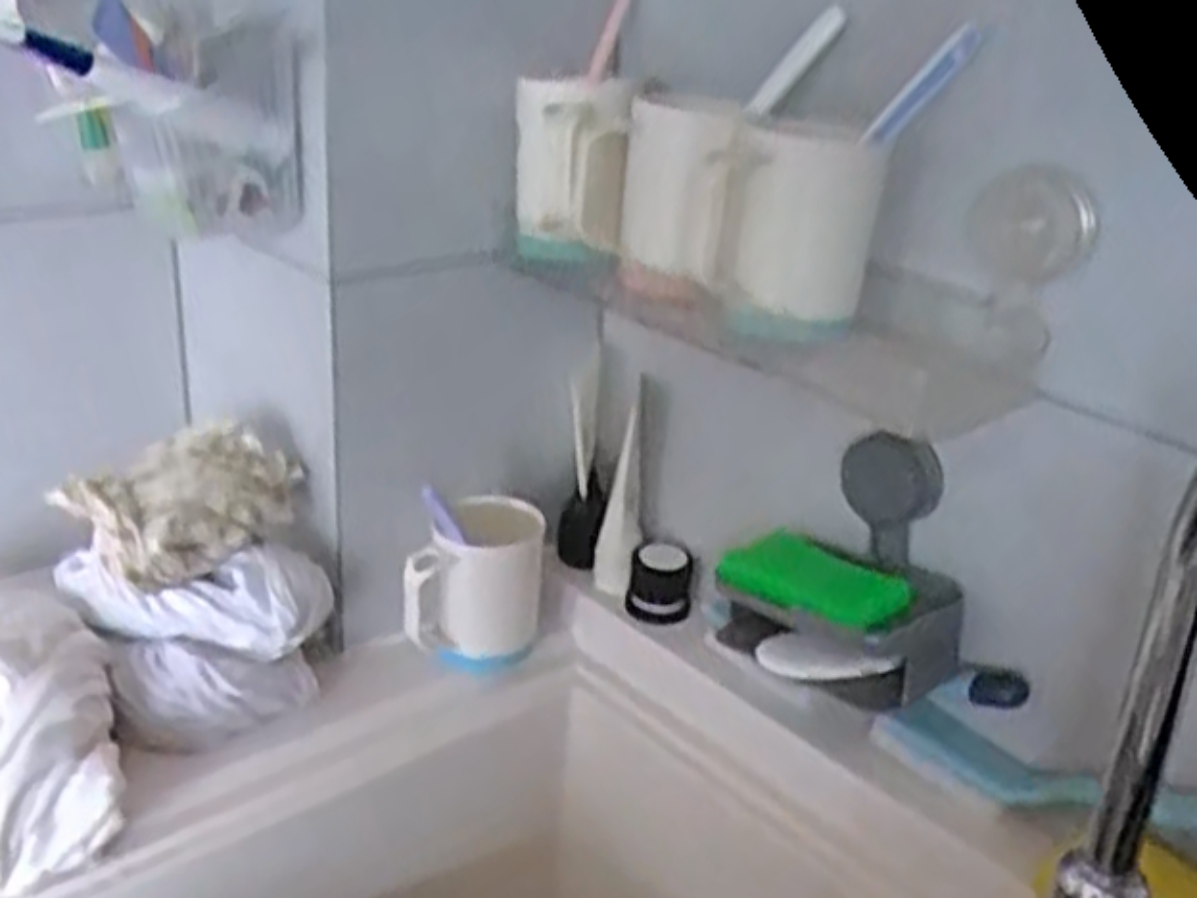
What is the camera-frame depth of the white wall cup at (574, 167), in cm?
74.6
